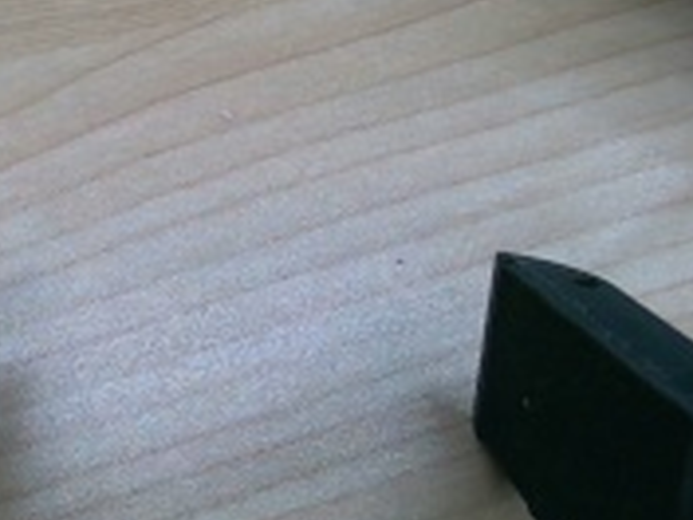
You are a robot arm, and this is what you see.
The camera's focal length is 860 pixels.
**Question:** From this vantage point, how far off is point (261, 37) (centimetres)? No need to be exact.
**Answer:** 14

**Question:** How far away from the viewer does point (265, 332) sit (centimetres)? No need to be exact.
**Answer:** 12

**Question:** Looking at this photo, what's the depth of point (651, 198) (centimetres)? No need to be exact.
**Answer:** 14

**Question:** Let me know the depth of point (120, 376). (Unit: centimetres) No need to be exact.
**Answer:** 11

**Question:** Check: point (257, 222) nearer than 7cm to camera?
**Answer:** nope

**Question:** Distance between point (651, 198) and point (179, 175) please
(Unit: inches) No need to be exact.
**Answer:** 3

